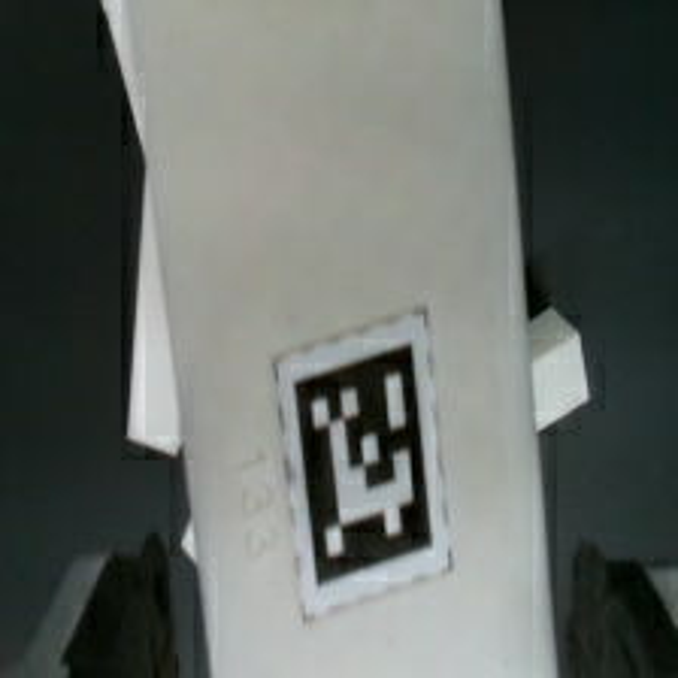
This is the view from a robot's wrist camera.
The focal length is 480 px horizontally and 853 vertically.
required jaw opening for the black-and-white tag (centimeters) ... 2.5
